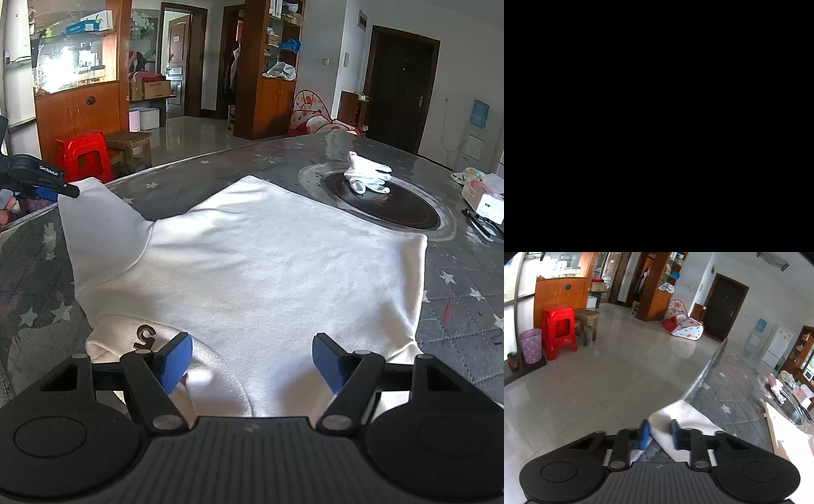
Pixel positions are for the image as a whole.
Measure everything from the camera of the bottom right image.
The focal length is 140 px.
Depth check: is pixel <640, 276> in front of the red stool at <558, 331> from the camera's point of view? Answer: Nope
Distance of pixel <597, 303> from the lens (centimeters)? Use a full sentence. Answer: The camera sees pixel <597, 303> at a depth of 300 centimeters.
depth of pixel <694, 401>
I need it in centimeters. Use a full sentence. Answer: The z-distance from the camera to pixel <694, 401> is 23 centimeters.
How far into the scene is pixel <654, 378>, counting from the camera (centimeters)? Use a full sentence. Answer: From the viewpoint of this photo, pixel <654, 378> is 145 centimeters away.
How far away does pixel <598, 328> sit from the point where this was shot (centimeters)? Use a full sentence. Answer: Looking through the camera, pixel <598, 328> is about 205 centimeters away.
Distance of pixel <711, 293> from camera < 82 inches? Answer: Nope
